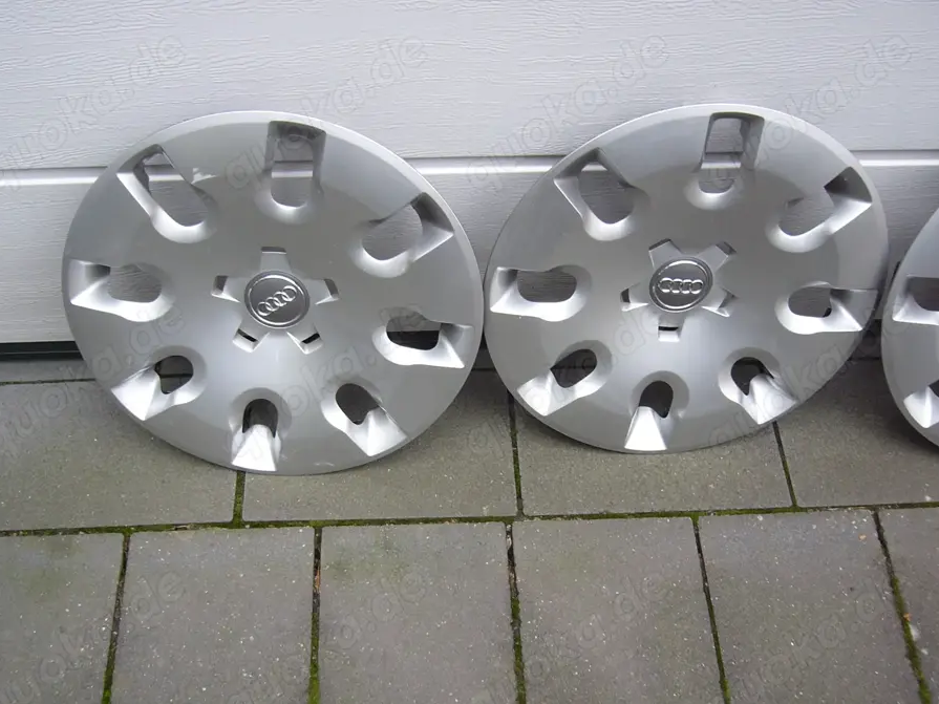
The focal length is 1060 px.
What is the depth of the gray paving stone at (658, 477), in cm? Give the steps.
Edges: (519, 461), (783, 463)
Physical size: about 30.7 cm
Size in pixels = sqrt((783 - 519)^2 + (463 - 461)^2) = 264 px
Depth = focal length * physical size / size in pixels = 1060 * 30.7 / 264 = 123.3 cm
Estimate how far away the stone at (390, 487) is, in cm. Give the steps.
Edges: (245, 476), (513, 467)
Physical size: about 30.9 cm
Size in pixels = sqrt((513 - 245)^2 + (476 - 467)^2) = 268 px
Depth = focal length * physical size / size in pixels = 1060 * 30.9 / 268 = 122.2 cm
